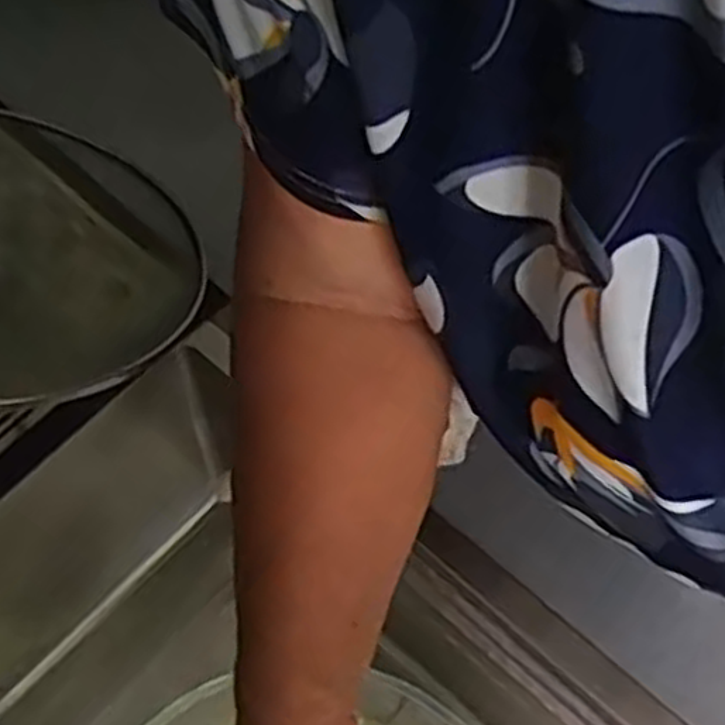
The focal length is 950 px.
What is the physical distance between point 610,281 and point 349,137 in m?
0.09

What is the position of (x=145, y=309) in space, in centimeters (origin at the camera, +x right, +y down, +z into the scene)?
(-12.2, -2.8, 53.6)

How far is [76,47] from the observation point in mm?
662

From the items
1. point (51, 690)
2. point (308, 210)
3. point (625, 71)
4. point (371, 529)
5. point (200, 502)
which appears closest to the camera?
point (625, 71)

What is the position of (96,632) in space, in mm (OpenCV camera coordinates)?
(-189, 192, 649)

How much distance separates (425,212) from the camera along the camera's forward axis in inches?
11.55

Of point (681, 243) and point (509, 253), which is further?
point (509, 253)

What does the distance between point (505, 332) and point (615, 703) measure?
245 millimetres

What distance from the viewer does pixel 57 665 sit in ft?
2.09

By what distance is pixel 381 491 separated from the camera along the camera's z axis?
0.39 metres

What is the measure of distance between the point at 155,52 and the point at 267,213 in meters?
0.39

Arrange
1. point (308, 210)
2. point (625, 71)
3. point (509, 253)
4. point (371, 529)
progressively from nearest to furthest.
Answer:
1. point (625, 71)
2. point (509, 253)
3. point (308, 210)
4. point (371, 529)

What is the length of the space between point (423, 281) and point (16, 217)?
347mm

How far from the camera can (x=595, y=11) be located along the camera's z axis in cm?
20.9

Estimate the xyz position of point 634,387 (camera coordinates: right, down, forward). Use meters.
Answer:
(0.075, 0.008, 0.273)

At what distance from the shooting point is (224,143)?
2.514 feet

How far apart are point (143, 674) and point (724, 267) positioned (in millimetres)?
527

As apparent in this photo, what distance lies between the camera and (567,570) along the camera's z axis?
1.679ft

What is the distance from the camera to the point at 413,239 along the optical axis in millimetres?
309

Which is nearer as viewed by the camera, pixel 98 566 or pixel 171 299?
pixel 171 299

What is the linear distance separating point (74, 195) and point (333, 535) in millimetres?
317

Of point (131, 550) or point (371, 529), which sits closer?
point (371, 529)

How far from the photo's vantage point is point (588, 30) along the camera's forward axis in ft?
0.69
